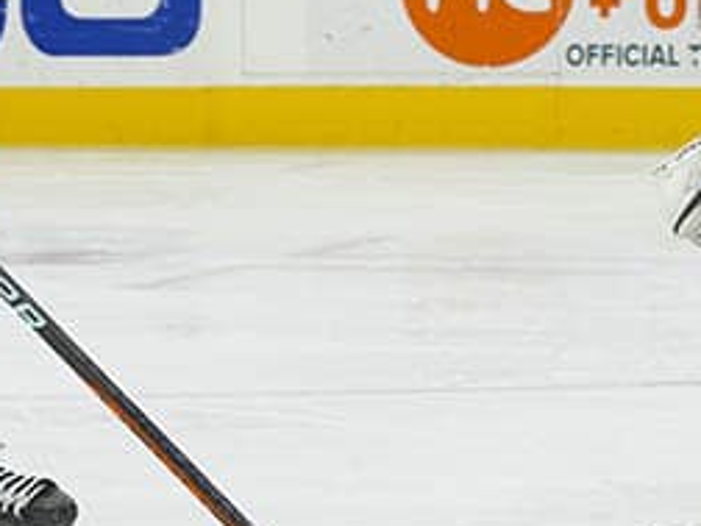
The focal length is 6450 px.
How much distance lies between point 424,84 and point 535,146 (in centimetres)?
40

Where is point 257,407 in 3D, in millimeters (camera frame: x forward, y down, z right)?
(9511, 213, -137)

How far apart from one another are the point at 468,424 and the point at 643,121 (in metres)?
8.64

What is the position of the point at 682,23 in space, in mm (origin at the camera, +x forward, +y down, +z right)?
(17794, -660, 917)

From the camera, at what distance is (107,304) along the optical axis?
11922 millimetres

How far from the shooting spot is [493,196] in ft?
51.2

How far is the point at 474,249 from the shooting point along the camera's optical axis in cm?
1349

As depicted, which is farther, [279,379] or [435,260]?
[435,260]

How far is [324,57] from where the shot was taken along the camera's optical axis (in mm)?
18415

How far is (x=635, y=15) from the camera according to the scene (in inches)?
705

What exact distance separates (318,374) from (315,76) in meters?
8.33

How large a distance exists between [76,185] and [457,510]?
846 centimetres

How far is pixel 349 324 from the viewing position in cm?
1128

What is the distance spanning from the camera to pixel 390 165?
56.5 ft

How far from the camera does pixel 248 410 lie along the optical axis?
31.1ft

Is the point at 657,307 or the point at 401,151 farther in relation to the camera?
the point at 401,151

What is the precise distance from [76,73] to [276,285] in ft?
21.1

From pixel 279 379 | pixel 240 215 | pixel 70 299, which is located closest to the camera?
pixel 279 379

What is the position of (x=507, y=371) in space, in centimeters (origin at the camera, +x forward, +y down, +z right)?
(1022, 17, 25)

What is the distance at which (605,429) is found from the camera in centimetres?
909

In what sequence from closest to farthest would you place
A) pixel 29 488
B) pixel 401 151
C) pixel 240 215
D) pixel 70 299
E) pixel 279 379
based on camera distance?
pixel 29 488 → pixel 279 379 → pixel 70 299 → pixel 240 215 → pixel 401 151

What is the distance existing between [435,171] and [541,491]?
8713 mm

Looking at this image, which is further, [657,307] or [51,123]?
[51,123]
